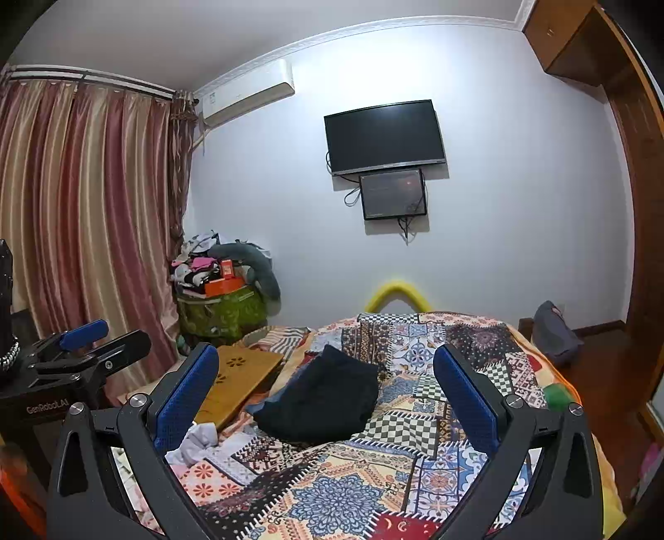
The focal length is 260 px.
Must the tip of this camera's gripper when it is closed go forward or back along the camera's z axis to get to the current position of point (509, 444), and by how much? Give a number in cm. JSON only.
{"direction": "back", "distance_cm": 8.5}

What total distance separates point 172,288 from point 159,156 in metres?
1.109

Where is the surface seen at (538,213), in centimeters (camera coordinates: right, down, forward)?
(139.0, -40.5, 120.0)

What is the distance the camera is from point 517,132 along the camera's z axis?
1.123 metres

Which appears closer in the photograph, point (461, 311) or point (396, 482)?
point (396, 482)

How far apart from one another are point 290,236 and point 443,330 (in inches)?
50.75

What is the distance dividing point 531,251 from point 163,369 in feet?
8.550

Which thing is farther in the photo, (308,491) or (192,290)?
(192,290)

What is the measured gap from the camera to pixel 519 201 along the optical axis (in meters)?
1.237

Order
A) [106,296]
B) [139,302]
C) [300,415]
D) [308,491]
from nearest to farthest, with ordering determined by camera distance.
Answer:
[308,491], [300,415], [106,296], [139,302]

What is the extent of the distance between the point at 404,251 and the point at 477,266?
0.494 m

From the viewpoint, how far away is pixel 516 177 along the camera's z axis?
1.208 m

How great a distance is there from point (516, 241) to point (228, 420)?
1780 mm

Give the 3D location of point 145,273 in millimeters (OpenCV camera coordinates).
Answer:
(-1290, -15, 1516)

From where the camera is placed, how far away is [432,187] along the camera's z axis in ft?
4.681

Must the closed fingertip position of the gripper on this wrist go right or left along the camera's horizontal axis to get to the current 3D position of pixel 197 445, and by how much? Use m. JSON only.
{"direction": "left", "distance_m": 0.326}

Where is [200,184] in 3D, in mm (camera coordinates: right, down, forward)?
(-1118, -819, 2017)

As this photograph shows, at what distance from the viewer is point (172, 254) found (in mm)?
1834

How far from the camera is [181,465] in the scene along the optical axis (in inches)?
18.59

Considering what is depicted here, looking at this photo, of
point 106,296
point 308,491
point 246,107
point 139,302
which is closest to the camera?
point 308,491

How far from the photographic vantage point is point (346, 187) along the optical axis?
1.616 meters

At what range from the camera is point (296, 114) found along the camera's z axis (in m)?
1.609

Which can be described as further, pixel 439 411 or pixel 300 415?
pixel 300 415

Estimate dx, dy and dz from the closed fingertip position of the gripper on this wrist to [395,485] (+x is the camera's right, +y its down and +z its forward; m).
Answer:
(0.106, 0.281, 0.152)

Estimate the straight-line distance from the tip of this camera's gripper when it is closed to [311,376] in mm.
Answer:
595

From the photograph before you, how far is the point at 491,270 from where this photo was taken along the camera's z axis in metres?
1.404

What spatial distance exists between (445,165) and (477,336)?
1127 mm
